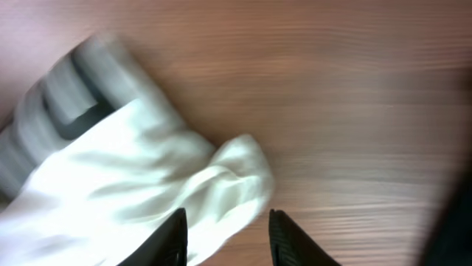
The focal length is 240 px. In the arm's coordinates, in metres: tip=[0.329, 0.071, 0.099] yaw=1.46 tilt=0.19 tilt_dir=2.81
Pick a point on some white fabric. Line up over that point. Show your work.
White fabric: pixel (136, 170)
Going straight down, the gripper lands at: (228, 142)
Offset right in the picture ≈ -0.060 m
Offset up in the picture ≈ -0.006 m
Picture right, in the arm's axes = (cos(yaw), sin(yaw)) = (cos(1.46), sin(1.46)) = (0.111, 0.994)
Picture up, in the arm's axes = (-sin(yaw), cos(yaw)) = (-0.994, 0.111)
Move = offset right · picture right + offset up · picture up = -0.060 · (0.111, 0.994) + (-0.006) · (-0.994, 0.111) = (-0.001, -0.060) m
Target = tip + move = (0.329, 0.071) + (-0.001, -0.060) = (0.328, 0.011) m
Distance to move = √((-0.001)² + (-0.060)²) = 0.060 m
Lined up already (within 0.02 m)? 0.060 ≥ 0.02, so no
